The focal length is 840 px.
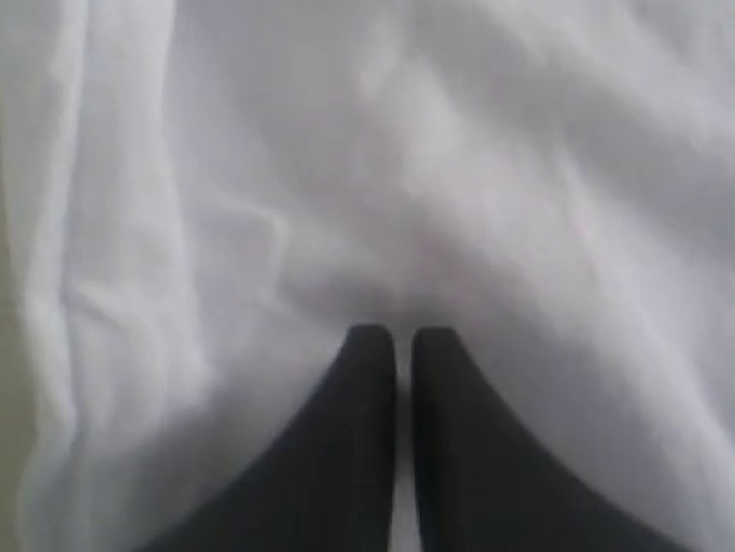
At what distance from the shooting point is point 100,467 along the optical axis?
12.4cm

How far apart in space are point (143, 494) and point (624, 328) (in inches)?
3.01

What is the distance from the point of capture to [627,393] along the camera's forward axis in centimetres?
13.2

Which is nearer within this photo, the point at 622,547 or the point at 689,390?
the point at 622,547

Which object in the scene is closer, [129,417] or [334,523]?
[334,523]

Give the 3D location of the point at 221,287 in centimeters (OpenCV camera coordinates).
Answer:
(-2.2, 0.2, 12.7)

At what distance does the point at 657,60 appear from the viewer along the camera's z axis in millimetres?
134

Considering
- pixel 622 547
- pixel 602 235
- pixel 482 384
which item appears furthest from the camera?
pixel 602 235

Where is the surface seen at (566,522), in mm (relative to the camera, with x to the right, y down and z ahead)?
(17, 21, 73)

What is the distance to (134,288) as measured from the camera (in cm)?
12.6

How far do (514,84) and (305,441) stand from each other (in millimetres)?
70

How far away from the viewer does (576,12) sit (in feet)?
0.434

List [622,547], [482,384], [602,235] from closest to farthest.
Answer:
[622,547] < [482,384] < [602,235]

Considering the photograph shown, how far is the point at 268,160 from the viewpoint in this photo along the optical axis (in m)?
0.126

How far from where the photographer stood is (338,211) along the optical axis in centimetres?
12.7

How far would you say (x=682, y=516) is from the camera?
0.133m

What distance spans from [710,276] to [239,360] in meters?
0.076

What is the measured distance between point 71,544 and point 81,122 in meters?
0.060

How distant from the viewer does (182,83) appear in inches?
5.00

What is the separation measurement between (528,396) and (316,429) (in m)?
0.050

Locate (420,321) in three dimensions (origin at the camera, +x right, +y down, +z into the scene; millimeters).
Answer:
(8, 7, 129)

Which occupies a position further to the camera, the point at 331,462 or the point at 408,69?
the point at 408,69

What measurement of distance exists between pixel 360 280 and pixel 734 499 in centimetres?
6.8
